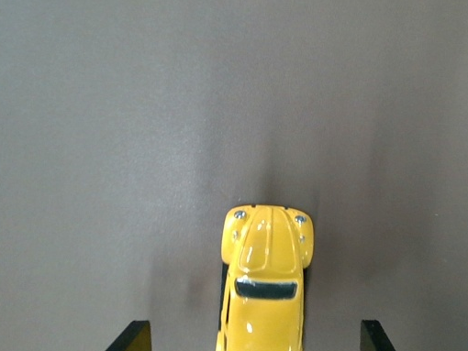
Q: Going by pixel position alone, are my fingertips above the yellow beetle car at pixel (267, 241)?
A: No.
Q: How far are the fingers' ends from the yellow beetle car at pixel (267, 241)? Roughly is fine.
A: 4 centimetres in a straight line.
